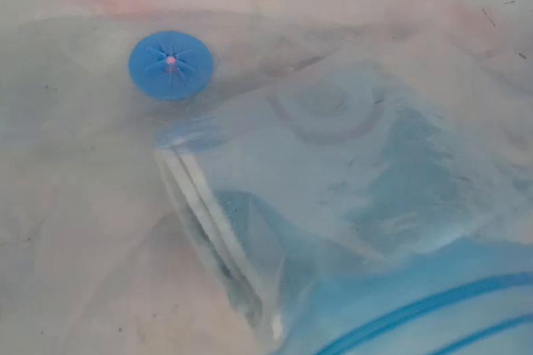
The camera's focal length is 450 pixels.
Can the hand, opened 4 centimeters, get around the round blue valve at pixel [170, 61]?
no

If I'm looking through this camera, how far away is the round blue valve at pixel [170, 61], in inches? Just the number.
11.8

